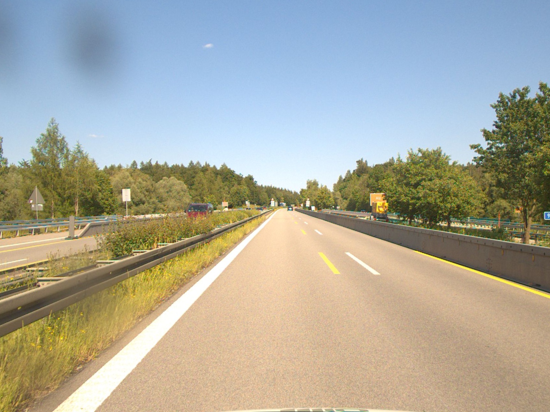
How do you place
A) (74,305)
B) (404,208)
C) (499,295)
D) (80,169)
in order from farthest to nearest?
1. (80,169)
2. (404,208)
3. (499,295)
4. (74,305)

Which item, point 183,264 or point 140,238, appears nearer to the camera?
point 183,264

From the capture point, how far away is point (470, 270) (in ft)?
43.7

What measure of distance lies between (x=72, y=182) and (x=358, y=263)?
49.4 meters

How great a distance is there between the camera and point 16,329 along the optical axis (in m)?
4.76

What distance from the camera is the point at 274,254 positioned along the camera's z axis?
57.4 ft

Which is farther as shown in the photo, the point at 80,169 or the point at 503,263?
the point at 80,169

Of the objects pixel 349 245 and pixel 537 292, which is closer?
pixel 537 292

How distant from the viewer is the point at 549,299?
29.4ft

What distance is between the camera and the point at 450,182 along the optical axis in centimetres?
3931

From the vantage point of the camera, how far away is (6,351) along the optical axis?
515 cm

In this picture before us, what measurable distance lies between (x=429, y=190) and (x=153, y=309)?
39334 millimetres

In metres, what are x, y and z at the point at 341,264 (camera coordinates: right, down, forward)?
(1.75, 1.47, 14.54)

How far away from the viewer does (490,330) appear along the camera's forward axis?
6776mm

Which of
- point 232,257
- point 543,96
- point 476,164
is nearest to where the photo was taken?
point 232,257

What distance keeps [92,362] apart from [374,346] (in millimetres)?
2930

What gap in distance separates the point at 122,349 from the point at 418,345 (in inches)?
127

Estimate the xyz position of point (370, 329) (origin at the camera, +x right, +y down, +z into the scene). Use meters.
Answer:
(1.19, 1.47, 6.90)

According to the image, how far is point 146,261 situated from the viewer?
957 centimetres

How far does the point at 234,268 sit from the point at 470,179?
125 ft

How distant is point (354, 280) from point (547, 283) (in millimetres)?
3656

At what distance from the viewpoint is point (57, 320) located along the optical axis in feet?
19.2

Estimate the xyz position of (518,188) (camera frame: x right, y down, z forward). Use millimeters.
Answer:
(12558, -865, 28187)
